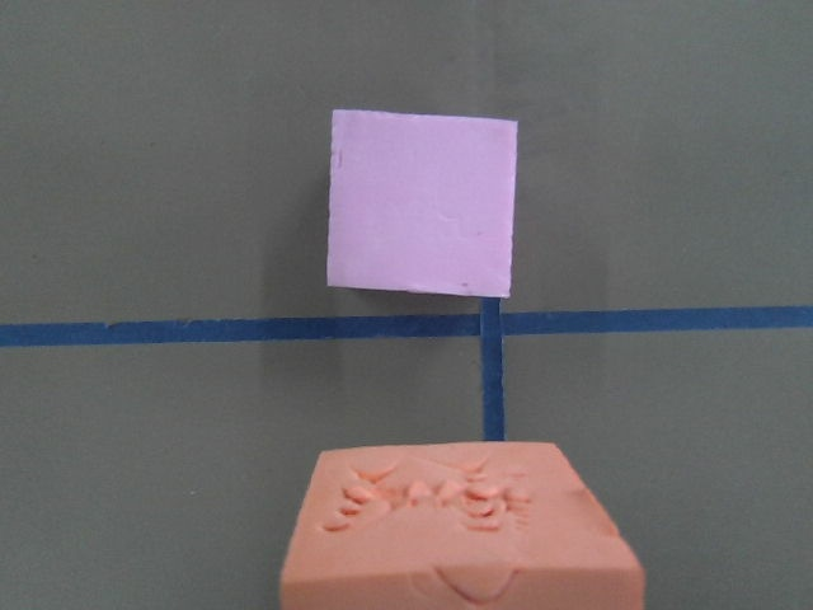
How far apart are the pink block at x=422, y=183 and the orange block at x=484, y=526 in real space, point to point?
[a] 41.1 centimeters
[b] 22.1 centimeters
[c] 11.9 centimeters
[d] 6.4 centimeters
c

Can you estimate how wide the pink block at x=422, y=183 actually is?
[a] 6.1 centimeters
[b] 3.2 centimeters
a

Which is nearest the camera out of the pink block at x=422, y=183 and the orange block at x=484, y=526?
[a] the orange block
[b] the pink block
a

